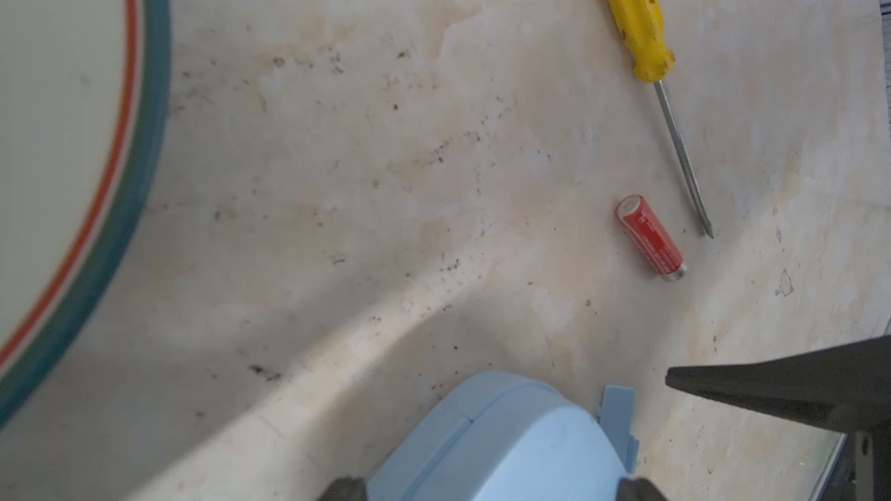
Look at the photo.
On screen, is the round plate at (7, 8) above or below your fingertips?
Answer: The round plate at (7, 8) appears above the fingertips in the image.
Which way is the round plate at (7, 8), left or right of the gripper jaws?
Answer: Left, judging by the image.
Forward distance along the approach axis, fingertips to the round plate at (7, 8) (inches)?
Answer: The round plate at (7, 8): 0.9 inches.
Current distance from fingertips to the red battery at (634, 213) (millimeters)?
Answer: Estimated at 127 millimeters.
